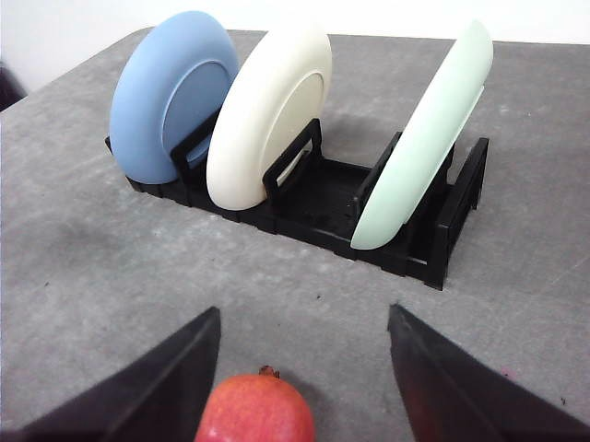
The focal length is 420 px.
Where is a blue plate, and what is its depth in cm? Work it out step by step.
Position in the image: (179, 74)
Opposite edges: (122, 168), (214, 18)
Apparent size = sqrt((214 - 122)^2 + (168 - 18)^2) = 176 px
Physical size: about 18.3 cm
Distance from the camera = focal length * physical size / apparent size = 420 * 18.3 / 176 = 43.7 cm
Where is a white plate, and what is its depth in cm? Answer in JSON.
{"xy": [445, 106], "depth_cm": 25.2}
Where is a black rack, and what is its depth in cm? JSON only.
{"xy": [316, 207], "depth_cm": 45.2}
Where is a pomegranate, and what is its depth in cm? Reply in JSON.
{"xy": [251, 407], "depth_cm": 24.6}
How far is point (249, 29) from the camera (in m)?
0.858
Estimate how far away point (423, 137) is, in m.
0.252
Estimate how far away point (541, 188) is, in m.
0.423
